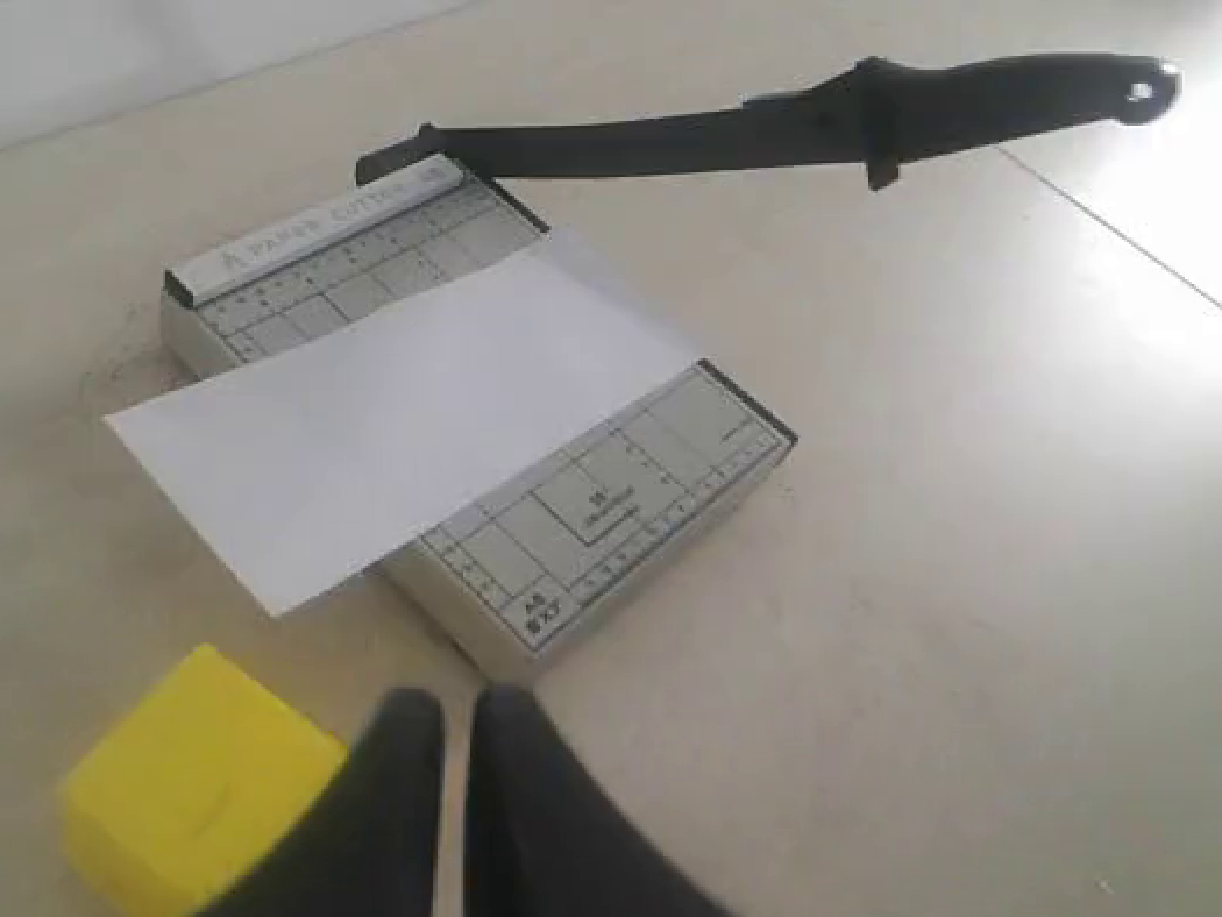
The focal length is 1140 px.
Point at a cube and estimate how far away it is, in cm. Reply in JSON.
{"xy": [187, 783], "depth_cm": 34.1}
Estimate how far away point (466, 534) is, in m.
0.452
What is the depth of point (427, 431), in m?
0.481
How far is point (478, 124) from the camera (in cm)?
68.0
